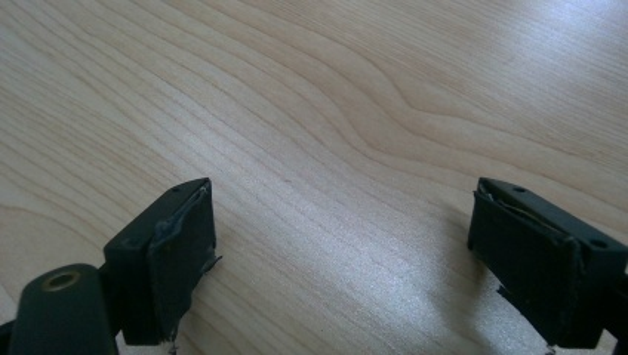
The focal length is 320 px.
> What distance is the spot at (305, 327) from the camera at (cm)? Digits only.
9.3
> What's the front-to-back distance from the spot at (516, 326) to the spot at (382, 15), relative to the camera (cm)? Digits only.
5.8
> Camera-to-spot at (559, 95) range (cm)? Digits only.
12.8
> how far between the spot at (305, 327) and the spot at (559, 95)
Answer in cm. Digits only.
13.1
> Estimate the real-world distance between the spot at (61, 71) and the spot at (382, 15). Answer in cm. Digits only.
14.4
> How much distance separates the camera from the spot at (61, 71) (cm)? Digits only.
13.7
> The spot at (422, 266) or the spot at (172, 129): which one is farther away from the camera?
spot at (172, 129)
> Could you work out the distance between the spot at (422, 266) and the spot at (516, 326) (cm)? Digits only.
3.0
